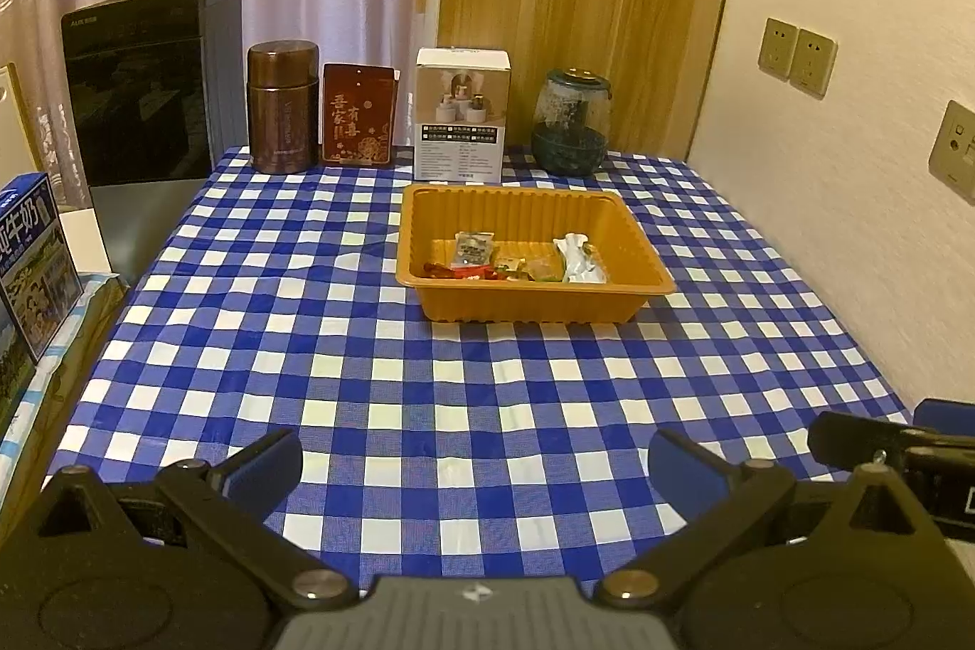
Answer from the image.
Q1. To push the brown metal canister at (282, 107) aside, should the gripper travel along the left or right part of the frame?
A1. left

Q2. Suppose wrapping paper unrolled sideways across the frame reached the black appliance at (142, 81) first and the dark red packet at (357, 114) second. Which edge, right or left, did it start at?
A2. left

